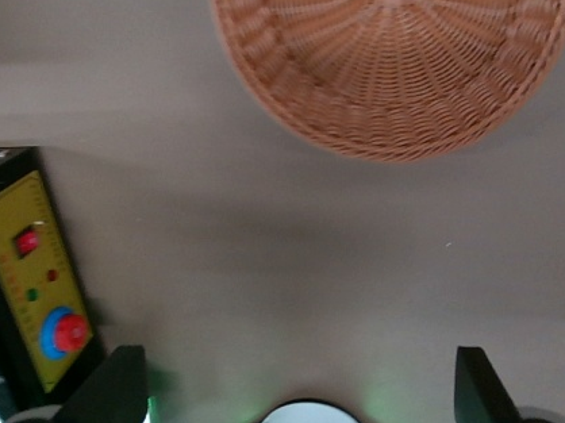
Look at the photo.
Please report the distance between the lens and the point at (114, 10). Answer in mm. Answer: 511 mm
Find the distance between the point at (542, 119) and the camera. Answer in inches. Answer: 18.5 in
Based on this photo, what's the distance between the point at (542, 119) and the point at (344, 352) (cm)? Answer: 36.3 cm
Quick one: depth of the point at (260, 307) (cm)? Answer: 64.9 cm
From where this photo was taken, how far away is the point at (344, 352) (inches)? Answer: 25.8 in
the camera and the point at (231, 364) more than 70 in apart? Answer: No
